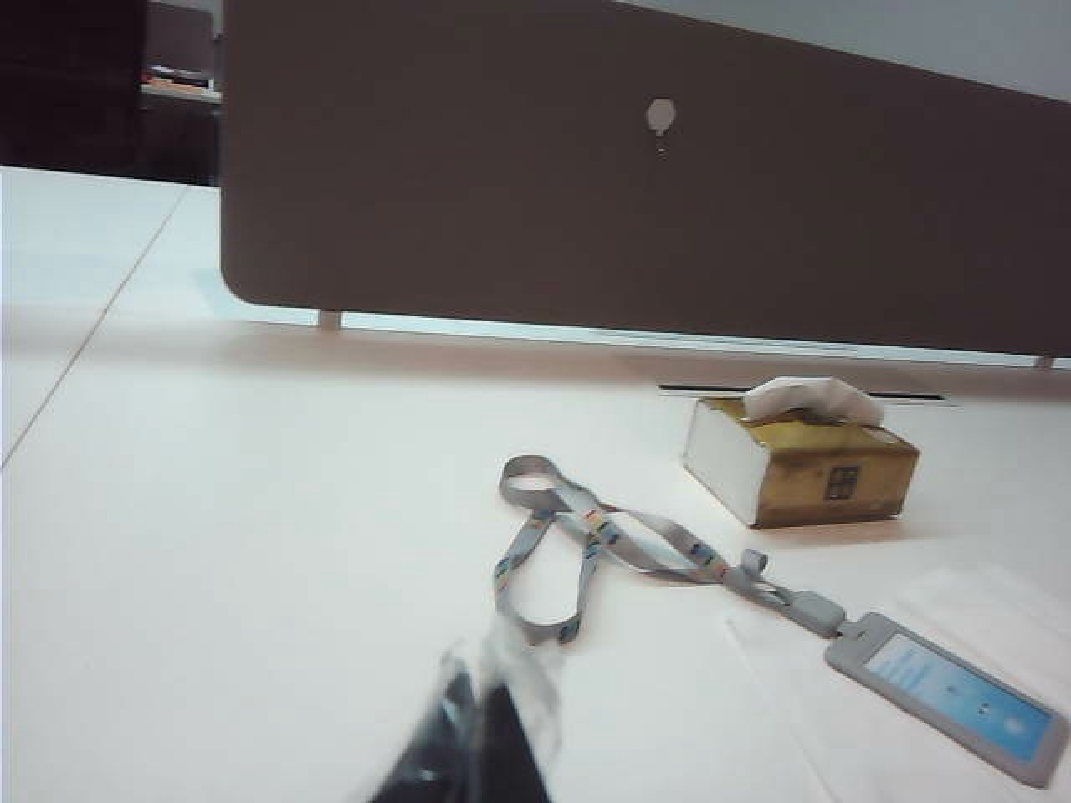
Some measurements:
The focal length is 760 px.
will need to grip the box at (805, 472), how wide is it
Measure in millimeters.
78 mm
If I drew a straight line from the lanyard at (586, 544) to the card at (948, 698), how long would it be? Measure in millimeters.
208 mm
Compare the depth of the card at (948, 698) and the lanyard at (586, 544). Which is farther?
the lanyard
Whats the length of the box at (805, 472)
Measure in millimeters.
168 mm
